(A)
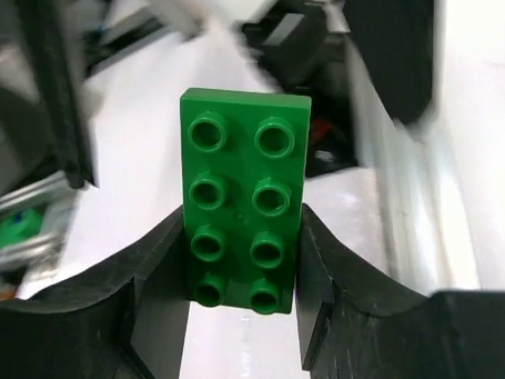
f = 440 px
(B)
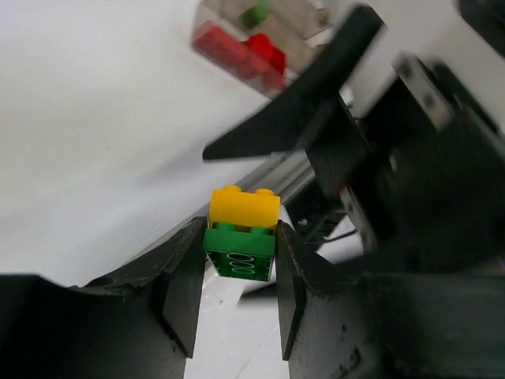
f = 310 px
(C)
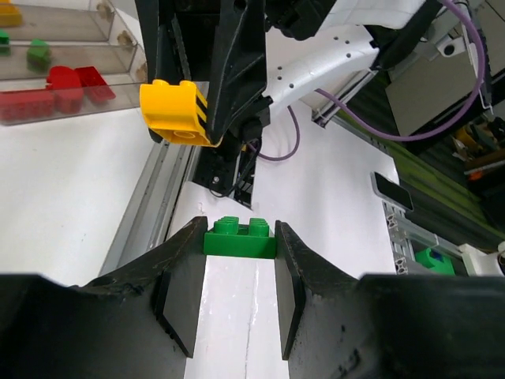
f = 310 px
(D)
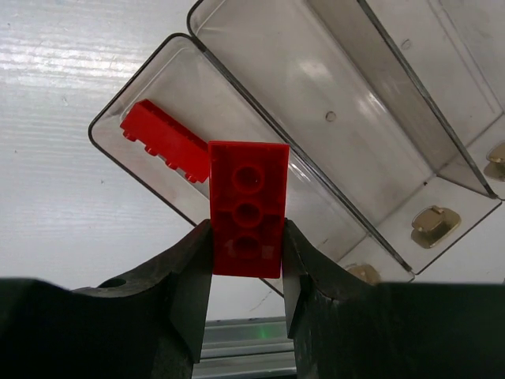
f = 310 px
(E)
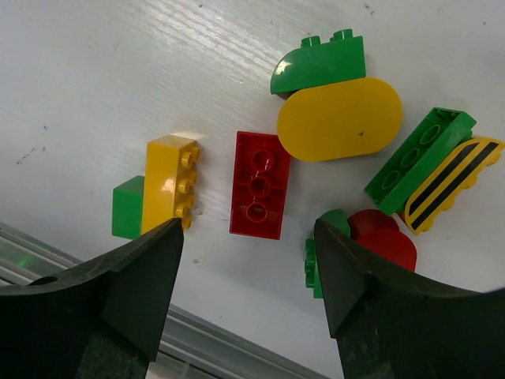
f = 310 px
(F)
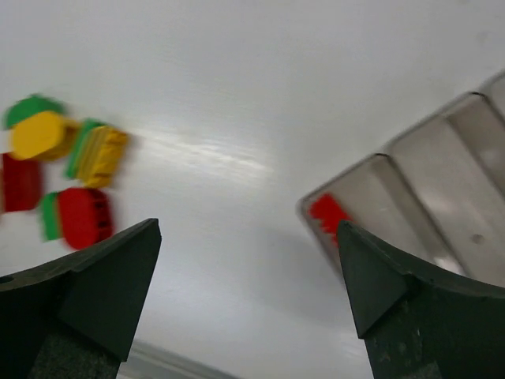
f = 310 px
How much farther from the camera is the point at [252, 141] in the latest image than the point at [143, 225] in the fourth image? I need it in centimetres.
5.3
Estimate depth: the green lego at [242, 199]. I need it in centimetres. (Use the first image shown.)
11.3
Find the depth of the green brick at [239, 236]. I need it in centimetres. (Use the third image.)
13.5
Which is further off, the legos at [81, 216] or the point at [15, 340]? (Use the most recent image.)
legos at [81, 216]
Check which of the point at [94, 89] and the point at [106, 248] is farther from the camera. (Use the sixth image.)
point at [94, 89]
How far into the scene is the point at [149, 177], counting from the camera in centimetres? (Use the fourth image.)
23.8
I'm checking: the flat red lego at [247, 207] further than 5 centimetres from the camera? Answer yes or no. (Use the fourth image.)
yes
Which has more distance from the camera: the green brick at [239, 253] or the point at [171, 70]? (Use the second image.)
point at [171, 70]
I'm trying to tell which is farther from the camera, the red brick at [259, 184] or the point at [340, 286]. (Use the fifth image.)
red brick at [259, 184]
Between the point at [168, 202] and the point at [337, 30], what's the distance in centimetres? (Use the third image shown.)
37.4
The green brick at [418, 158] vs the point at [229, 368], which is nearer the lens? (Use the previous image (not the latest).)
green brick at [418, 158]
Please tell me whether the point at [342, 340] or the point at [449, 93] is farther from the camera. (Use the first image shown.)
point at [449, 93]
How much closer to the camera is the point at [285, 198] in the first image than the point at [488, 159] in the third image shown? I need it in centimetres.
376.2
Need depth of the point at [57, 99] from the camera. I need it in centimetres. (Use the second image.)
28.5
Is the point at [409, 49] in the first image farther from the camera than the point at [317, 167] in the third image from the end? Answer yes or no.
no
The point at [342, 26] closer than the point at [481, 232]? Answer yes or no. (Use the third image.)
yes
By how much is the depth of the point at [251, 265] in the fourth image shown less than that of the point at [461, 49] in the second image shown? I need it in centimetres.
42.0
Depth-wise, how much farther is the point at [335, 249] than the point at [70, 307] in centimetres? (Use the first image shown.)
3.7
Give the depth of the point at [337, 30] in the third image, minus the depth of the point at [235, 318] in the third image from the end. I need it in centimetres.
17.8
